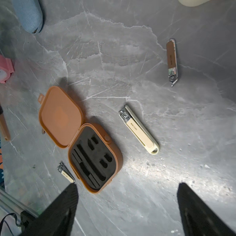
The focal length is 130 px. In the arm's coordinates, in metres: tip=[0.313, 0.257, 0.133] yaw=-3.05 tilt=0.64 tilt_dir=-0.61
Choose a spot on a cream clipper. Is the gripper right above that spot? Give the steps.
Cream clipper: pixel (139, 129)
Going straight down, the gripper lands at: (160, 148)
Error right in the image ~ -0.030 m
Error up in the image ~ 0.026 m
Image right, in the arm's axes = (cos(yaw), sin(yaw)) = (cos(-3.05), sin(-3.05)) = (-0.996, -0.091)
Image up, in the arm's axes = (-sin(yaw), cos(yaw)) = (0.091, -0.996)
Move = error right * image right + error up * image up = -0.030 * (-0.996, -0.091) + 0.026 * (0.091, -0.996) = (0.032, -0.023) m
Goal = tip + move = (0.313, 0.257) + (0.032, -0.023) = (0.345, 0.234) m
Length of the move = sqrt(0.032**2 + (-0.023)**2) = 0.039 m
Lined up (within 0.02 m)? 0.039 >= 0.02, so no
